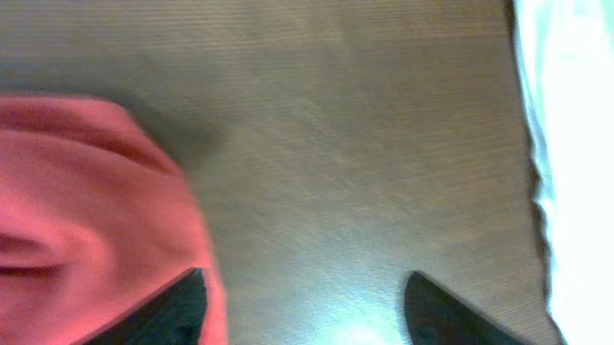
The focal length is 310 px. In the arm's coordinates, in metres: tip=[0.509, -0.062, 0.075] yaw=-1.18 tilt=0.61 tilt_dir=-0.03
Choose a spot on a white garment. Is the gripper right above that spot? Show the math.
White garment: at (566, 27)
Going straight down, the gripper lands at: (264, 250)
Gap right in the image ≈ 0.221 m
Gap up in the image ≈ 0.162 m
Image right, in the arm's axes = (cos(yaw), sin(yaw)) = (cos(-1.18), sin(-1.18)) = (0.381, -0.925)
Image up, in the arm's axes = (-sin(yaw), cos(yaw)) = (0.925, 0.381)
Move = gap right × image right + gap up × image up = 0.221 × (0.381, -0.925) + 0.162 × (0.925, 0.381) = (0.234, -0.143) m
Goal = tip + move = (0.509, -0.062) + (0.234, -0.143) = (0.743, -0.205) m
Distance to move = √(0.234² + (-0.143)²) = 0.274 m
Lined up (within 0.02 m)? 0.274 ≥ 0.02, so no
